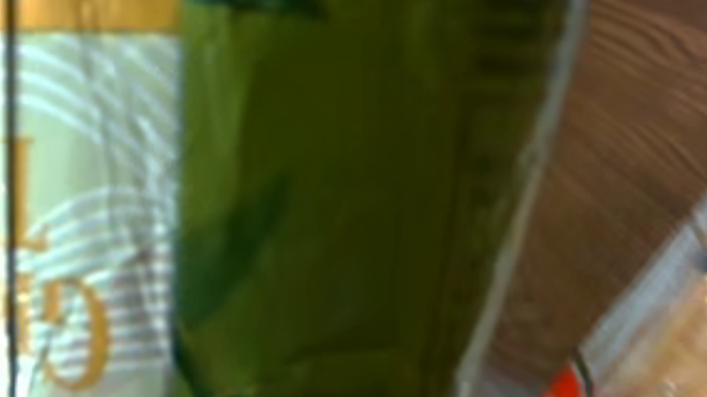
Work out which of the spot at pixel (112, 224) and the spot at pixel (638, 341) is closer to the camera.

the spot at pixel (112, 224)

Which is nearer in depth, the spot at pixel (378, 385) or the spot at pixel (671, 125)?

the spot at pixel (378, 385)

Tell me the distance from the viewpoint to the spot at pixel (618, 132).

0.476 meters

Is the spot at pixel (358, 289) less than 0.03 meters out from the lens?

no

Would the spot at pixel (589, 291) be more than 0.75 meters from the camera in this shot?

no

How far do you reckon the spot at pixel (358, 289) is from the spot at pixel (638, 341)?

0.309 meters

